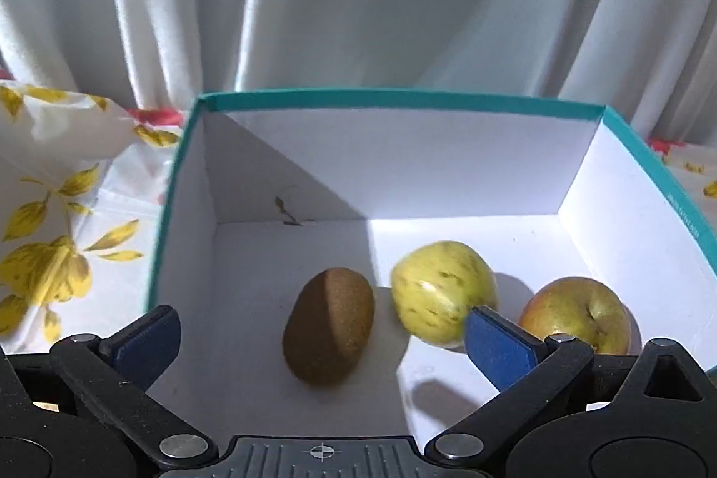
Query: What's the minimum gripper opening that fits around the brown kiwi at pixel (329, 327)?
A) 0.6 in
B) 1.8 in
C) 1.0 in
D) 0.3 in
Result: B) 1.8 in
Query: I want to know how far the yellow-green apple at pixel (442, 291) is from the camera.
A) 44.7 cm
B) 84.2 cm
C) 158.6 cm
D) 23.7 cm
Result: D) 23.7 cm
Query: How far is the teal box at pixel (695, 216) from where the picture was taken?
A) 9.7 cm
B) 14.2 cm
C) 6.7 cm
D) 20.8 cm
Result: D) 20.8 cm
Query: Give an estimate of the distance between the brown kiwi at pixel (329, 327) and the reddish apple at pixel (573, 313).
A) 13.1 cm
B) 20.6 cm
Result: A) 13.1 cm
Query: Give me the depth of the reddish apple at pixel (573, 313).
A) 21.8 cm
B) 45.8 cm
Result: A) 21.8 cm
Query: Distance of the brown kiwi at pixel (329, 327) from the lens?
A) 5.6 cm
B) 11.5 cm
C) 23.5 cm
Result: C) 23.5 cm
